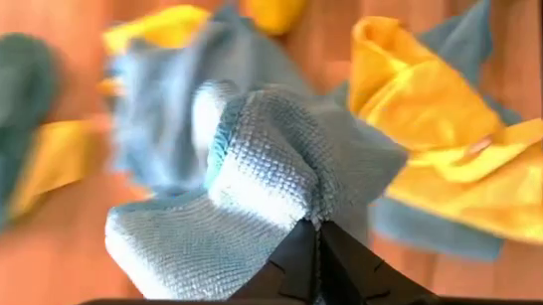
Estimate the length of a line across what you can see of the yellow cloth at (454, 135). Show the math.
True span ≈ 11.8 cm
Edge pixels: (409, 204), (480, 97)
Span in the image = sqrt((480 - 409)^2 + (204 - 97)^2) = 128 px
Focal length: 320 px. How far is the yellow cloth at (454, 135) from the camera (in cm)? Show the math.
Depth = focal length * true span / span in the image = 320 * 11.8 / 128 = 29.5 cm
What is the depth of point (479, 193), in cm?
27.7
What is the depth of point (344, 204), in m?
0.108
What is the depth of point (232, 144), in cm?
10.7
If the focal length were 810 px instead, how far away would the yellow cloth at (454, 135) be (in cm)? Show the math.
Depth = focal length * true span / span in the image = 810 * 11.8 / 128 = 74.7 cm
